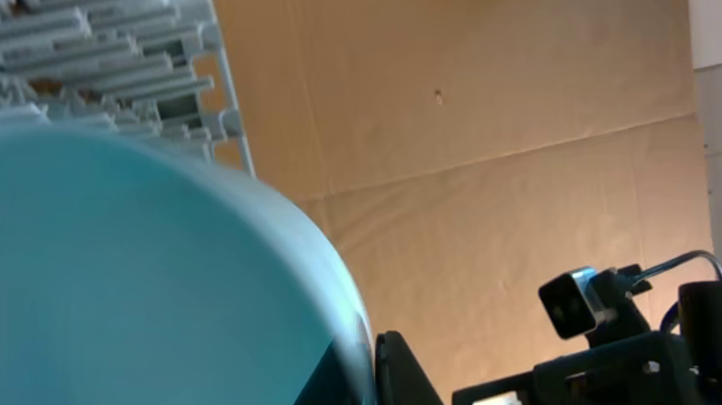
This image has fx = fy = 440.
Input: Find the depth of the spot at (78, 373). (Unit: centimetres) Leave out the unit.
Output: 13.2
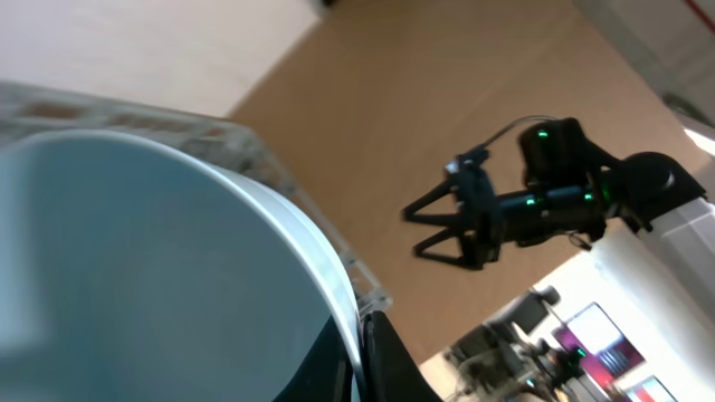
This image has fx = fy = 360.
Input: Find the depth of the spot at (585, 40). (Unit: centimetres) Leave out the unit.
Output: 76.5
